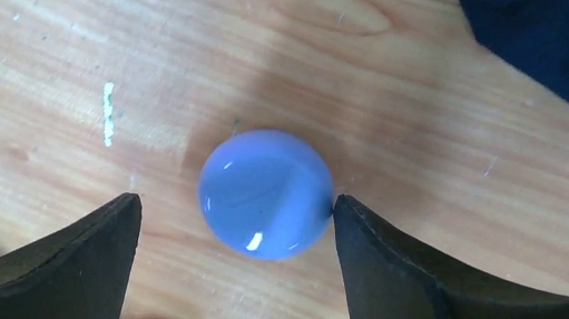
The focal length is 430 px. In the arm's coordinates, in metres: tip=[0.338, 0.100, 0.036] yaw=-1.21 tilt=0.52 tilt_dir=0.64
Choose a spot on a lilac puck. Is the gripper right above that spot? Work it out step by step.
Lilac puck: at (266, 190)
Spot straight below the gripper: (237, 204)
Gap right in the picture ≈ 0.011 m
Gap up in the picture ≈ 0.006 m
Picture right, in the arm's axes = (cos(yaw), sin(yaw)) = (cos(-1.21), sin(-1.21)) = (0.353, -0.936)
Picture up, in the arm's axes = (-sin(yaw), cos(yaw)) = (0.936, 0.353)
Move = gap right × picture right + gap up × picture up = 0.011 × (0.353, -0.936) + 0.006 × (0.936, 0.353) = (0.009, -0.008) m
Target = tip + move = (0.338, 0.100) + (0.009, -0.008) = (0.347, 0.092) m
Distance to move = √(0.009² + (-0.008)²) = 0.012 m
Lined up (within 0.02 m)? 0.012 < 0.02, so yes
